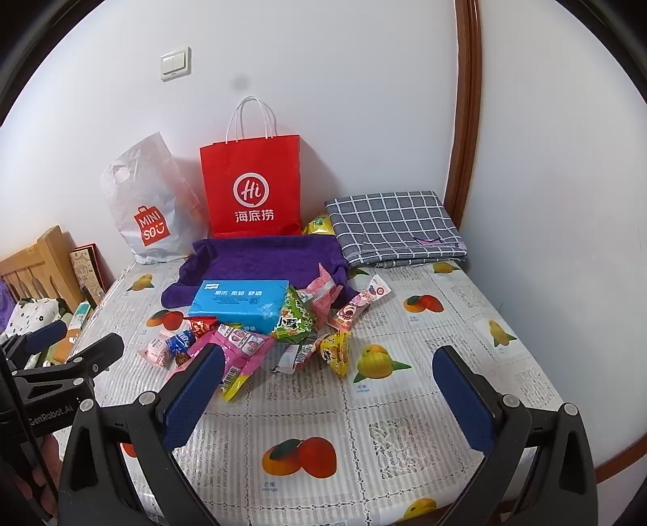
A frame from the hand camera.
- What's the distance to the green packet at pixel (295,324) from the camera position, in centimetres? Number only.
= 31.3
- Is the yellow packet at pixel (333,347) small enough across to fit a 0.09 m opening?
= yes
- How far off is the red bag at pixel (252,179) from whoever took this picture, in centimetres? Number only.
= 51.1
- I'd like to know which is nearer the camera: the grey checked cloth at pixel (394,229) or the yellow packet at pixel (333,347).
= yellow packet
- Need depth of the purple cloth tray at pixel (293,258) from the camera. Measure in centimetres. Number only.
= 56.8
